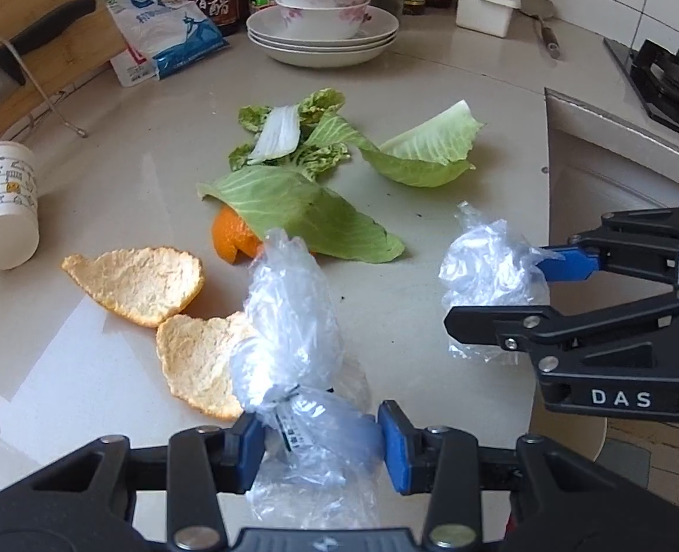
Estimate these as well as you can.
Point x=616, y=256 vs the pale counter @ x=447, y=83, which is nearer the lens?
Point x=616, y=256
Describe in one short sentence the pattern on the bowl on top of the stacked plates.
The bowl is white with a pink floral pattern.
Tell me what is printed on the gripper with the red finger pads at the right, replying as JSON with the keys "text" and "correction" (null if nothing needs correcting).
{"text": "DAS", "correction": "The visible finger pad on the gripper at the right is blue, not red."}
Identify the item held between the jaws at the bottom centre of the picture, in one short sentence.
It is a crumpled piece of clear plastic, like a bag or wrap.
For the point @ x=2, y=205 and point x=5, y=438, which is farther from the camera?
The point @ x=2, y=205
